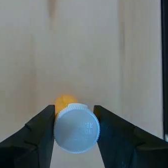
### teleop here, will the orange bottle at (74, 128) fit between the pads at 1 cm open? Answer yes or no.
no

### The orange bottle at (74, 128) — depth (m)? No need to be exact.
0.09

